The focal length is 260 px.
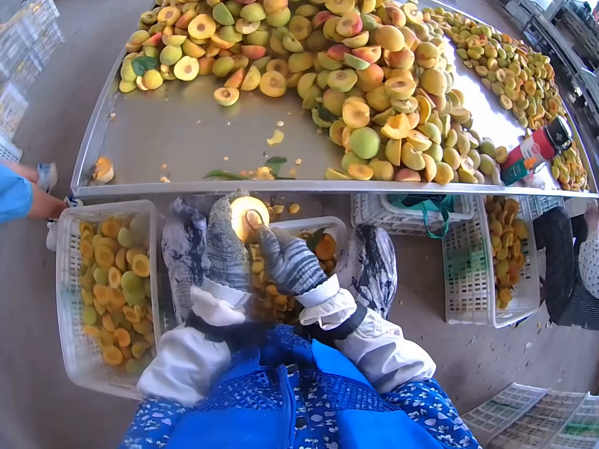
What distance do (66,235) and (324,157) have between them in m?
0.83

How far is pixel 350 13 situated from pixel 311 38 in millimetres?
121

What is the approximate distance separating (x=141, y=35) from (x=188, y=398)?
86.1 cm

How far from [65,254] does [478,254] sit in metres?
1.42

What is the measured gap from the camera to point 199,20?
0.45 metres

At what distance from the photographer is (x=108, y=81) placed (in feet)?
1.62

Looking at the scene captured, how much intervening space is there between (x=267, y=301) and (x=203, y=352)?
1.192 ft

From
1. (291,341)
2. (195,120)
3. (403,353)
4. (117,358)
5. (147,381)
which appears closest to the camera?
(147,381)

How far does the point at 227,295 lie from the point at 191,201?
350 millimetres

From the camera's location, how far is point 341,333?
34.0 cm

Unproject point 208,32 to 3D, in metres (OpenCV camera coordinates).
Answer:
(-0.216, -0.463, 0.477)

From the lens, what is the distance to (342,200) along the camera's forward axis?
955 mm

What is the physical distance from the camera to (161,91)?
1.831ft

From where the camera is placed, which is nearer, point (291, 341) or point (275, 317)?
point (291, 341)

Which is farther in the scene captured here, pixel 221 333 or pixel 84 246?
pixel 84 246

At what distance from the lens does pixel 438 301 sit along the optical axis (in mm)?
915

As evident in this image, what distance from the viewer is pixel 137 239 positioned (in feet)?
1.93

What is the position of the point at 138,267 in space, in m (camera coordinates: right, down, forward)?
(-0.410, 0.118, 0.572)

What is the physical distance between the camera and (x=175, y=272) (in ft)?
1.50

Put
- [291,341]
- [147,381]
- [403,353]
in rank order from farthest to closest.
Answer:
[291,341], [403,353], [147,381]

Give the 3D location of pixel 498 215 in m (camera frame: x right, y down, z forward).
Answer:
(0.793, -0.021, 0.819)

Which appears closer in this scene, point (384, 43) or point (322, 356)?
point (322, 356)

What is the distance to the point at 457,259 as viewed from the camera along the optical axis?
91.4 cm
